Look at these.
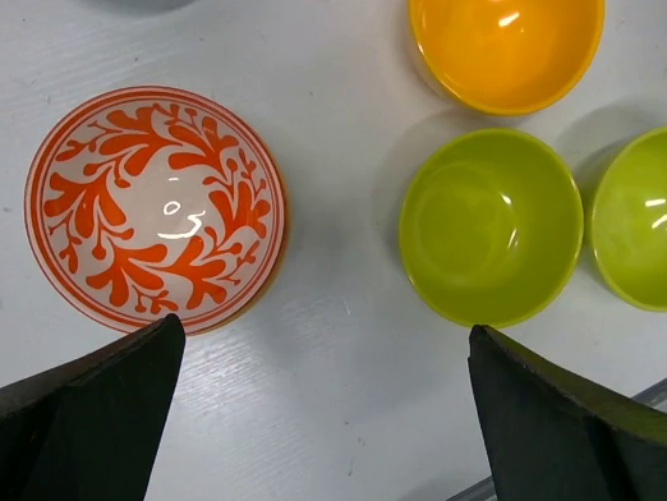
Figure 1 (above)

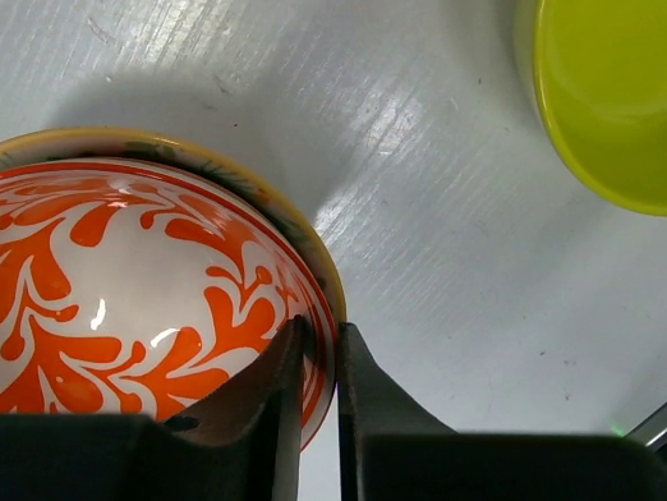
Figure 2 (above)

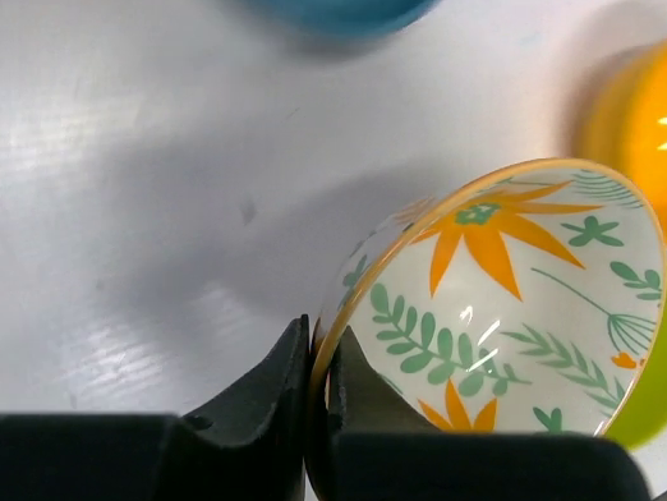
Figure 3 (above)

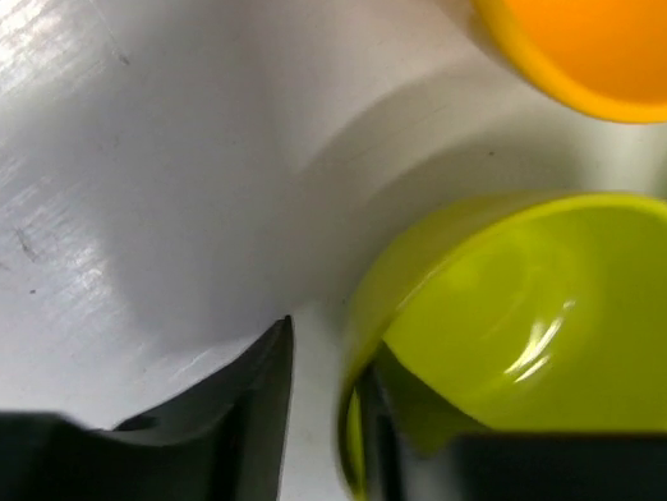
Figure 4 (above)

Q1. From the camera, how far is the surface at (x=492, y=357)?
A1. Approx. 17.6 centimeters.

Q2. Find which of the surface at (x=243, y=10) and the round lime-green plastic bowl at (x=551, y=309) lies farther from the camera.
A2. The round lime-green plastic bowl at (x=551, y=309).

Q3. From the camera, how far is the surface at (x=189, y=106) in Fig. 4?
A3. Approx. 11.9 centimeters.

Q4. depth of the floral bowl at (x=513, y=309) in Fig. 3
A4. Approx. 17.9 centimeters.

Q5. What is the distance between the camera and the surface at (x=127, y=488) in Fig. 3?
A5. Approx. 3.1 centimeters.

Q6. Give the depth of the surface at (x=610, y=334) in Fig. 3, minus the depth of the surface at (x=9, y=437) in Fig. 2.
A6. 13.1 centimeters.

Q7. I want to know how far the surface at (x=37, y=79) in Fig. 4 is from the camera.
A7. Approx. 10.7 centimeters.

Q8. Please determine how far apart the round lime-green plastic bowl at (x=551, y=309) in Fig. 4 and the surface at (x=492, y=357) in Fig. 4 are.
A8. Approx. 2.7 centimeters.

